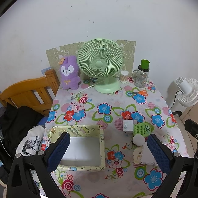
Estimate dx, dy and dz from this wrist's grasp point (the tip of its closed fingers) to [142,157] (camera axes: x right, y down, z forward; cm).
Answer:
(13.9, 16.3, 13.2)

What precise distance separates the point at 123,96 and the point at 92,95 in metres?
0.181

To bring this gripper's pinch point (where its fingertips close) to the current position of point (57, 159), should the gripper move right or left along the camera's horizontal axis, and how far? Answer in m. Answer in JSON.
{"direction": "left", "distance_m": 0.057}

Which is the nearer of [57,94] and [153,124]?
[153,124]

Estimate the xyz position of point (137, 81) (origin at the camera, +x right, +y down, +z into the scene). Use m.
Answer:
(0.250, -0.118, 0.564)

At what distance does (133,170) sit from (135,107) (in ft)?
1.048

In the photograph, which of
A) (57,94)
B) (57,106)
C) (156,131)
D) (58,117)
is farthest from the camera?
(57,94)

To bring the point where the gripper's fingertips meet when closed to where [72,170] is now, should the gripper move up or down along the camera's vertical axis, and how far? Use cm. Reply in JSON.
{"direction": "down", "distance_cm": 16.1}

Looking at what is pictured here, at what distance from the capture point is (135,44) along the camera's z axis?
1.670 feet

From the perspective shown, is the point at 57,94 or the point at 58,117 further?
the point at 57,94

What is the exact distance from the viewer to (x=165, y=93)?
32.26 inches

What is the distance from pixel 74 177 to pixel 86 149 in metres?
0.132

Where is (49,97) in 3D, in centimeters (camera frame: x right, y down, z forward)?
(-44.7, -1.9, 76.1)

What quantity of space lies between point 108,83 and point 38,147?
653 millimetres

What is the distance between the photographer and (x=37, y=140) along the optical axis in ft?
1.655

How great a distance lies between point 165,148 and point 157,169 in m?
0.332

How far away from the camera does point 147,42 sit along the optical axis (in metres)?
0.490

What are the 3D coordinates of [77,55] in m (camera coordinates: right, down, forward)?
(-0.102, -0.205, 0.396)

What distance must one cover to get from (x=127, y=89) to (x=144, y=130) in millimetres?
298

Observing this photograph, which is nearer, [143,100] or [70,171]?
[70,171]

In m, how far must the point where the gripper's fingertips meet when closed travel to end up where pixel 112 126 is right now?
0.299

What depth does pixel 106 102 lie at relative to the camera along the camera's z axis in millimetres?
514

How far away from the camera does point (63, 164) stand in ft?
0.947

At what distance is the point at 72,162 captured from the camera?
0.297 meters

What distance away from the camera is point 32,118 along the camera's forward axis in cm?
75.1

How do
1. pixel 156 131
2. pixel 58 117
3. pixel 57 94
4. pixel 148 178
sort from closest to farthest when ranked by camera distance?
pixel 148 178 < pixel 156 131 < pixel 58 117 < pixel 57 94

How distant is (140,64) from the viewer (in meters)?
0.611
